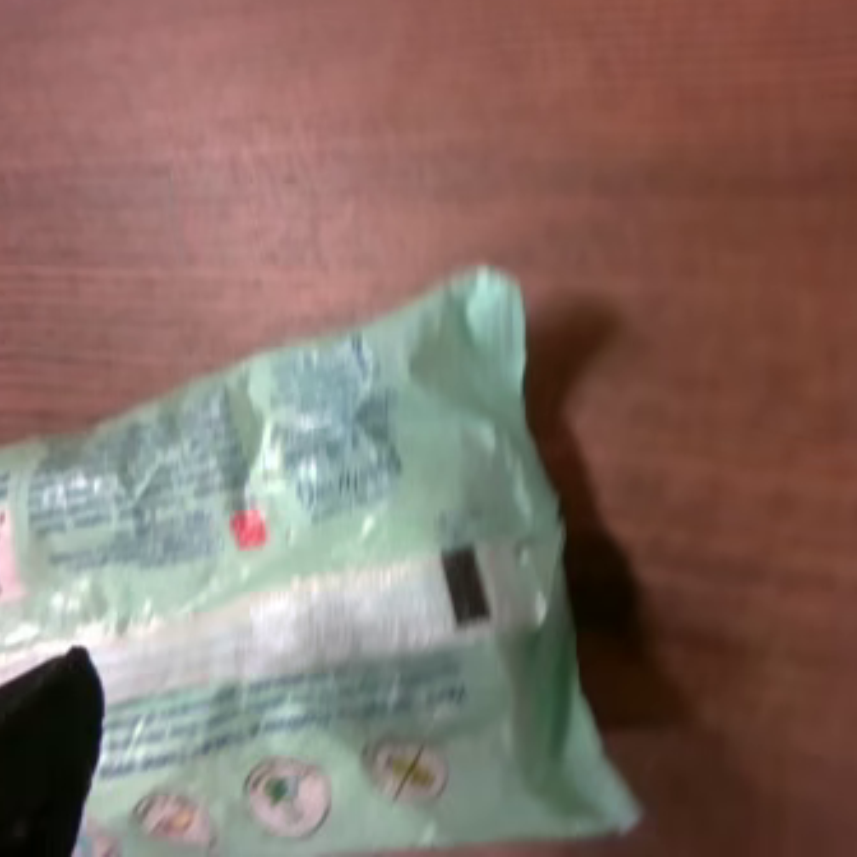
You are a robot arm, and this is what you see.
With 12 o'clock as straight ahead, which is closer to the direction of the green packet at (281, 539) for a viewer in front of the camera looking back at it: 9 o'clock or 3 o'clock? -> 3 o'clock
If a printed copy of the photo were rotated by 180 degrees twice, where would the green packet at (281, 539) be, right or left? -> left
